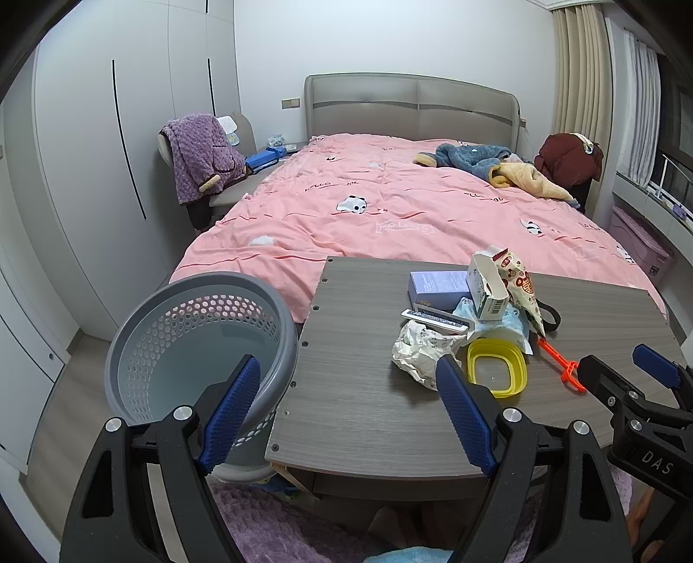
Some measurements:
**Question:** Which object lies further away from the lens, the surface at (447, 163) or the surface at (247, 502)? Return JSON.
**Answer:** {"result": "surface at (447, 163)"}

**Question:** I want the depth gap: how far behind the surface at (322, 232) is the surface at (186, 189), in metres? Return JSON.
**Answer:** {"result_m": 0.408}

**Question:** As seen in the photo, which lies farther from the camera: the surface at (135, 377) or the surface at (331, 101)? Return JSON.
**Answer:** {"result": "surface at (331, 101)"}

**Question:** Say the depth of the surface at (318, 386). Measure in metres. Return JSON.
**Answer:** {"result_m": 0.257}

